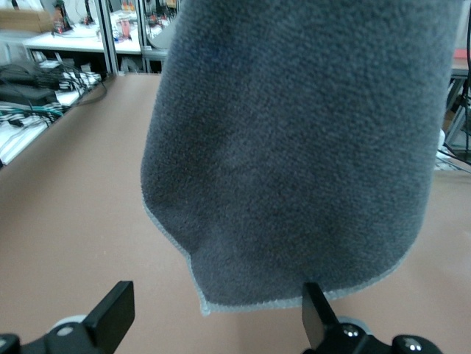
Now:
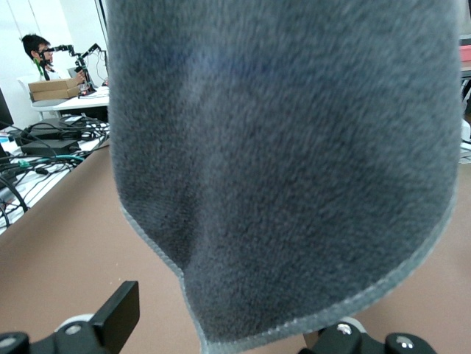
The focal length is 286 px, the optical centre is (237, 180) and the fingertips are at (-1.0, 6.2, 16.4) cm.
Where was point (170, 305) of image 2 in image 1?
[161, 273]
